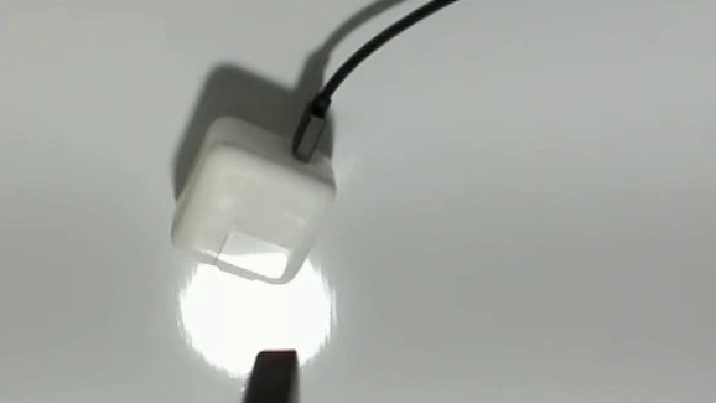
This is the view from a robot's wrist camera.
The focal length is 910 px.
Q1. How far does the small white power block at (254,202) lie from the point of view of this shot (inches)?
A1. 11.4 inches.

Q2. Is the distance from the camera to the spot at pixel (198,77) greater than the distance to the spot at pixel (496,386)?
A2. No.

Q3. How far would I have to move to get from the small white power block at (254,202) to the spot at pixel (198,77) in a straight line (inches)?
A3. 1.9 inches.

